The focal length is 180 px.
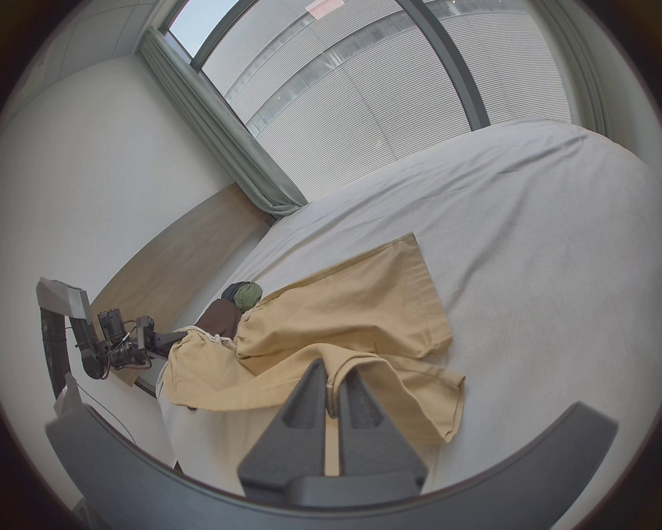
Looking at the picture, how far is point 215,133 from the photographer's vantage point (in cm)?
96.5

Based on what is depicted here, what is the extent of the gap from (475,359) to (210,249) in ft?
4.127

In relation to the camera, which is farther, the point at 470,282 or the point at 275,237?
the point at 275,237

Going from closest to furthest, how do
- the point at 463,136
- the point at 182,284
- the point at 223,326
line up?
the point at 223,326
the point at 463,136
the point at 182,284

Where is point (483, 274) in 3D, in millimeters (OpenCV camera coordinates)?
(208, 13, 196)

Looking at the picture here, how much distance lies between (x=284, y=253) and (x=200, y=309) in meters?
0.690

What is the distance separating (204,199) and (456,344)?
57.89 inches

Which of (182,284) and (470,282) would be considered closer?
(470,282)

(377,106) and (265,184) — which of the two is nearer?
(377,106)

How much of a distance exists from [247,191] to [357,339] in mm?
1379

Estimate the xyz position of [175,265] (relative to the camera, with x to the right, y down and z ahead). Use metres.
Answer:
(-0.861, 0.000, 0.799)

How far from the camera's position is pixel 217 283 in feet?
3.325

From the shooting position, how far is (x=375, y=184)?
750 millimetres

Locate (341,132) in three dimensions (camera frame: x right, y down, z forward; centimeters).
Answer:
(7.4, -85.6, 99.2)

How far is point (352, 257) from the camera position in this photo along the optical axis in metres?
0.387

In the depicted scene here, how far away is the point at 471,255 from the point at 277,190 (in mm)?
1315

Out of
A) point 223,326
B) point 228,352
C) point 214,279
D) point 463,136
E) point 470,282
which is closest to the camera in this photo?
point 470,282

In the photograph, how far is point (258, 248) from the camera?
43.17 inches

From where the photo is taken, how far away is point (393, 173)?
0.760 m

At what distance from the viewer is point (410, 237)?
31.5 cm

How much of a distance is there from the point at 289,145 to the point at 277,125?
6.58 inches

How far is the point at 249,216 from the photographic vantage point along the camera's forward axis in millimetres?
1276

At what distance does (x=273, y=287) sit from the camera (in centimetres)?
54.7
